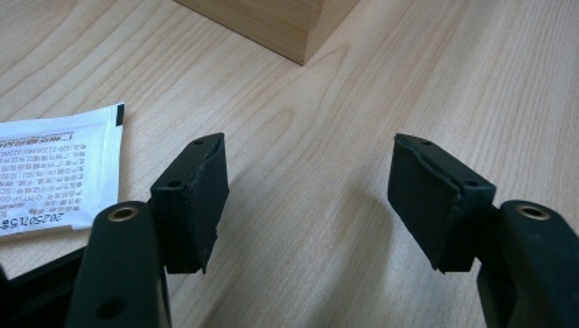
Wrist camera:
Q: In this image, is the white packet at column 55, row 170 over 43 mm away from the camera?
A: Yes
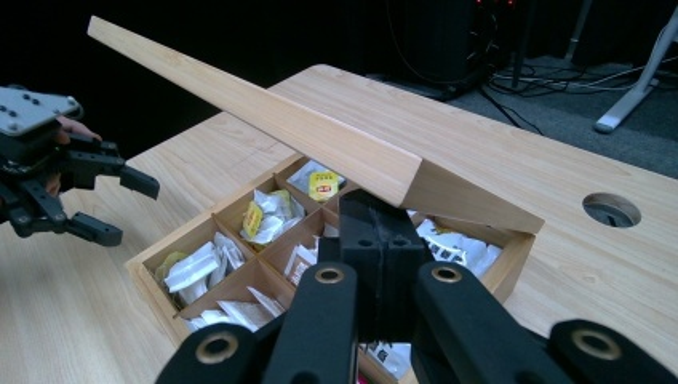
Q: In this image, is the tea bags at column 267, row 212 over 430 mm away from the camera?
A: No
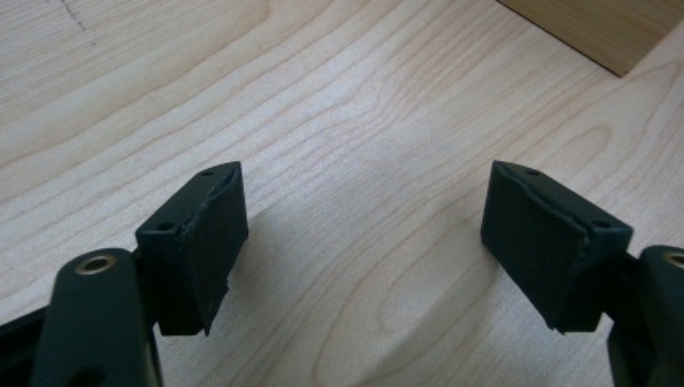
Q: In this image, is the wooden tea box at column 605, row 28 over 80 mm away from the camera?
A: Yes
